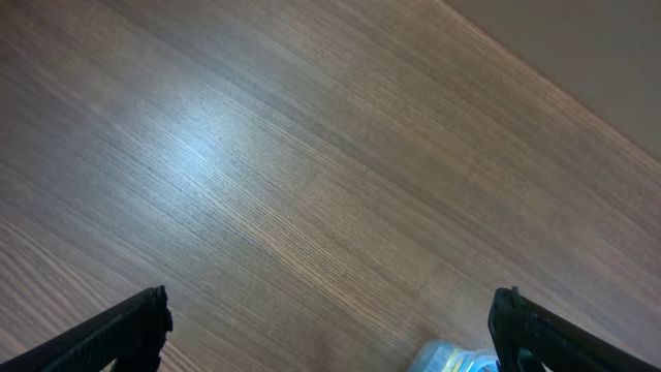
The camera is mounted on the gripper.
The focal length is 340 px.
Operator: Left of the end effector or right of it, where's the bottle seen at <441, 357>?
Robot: right
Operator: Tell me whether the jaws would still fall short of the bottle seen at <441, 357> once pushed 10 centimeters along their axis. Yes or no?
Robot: Yes.
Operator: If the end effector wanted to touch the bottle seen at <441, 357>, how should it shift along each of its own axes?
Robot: 11.1 centimeters right / 23.1 centimeters down / 15.7 centimeters forward.
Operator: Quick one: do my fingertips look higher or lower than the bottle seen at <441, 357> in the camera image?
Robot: Higher.
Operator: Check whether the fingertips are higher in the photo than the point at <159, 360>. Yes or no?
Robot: Yes.
